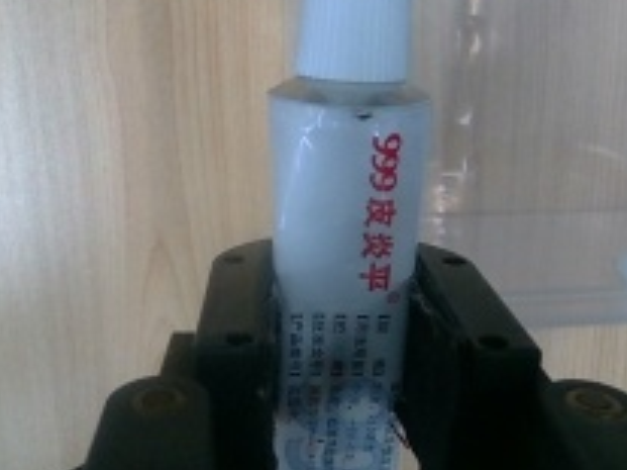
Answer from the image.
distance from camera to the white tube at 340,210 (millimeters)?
Its depth is about 86 mm.
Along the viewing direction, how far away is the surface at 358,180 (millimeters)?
The camera is 85 mm from the surface at 358,180.
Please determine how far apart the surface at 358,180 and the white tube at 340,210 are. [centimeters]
They're about 0.5 cm apart.
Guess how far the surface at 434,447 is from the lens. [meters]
I'd estimate 0.083 m.
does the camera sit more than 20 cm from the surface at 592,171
yes
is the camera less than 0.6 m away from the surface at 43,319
yes
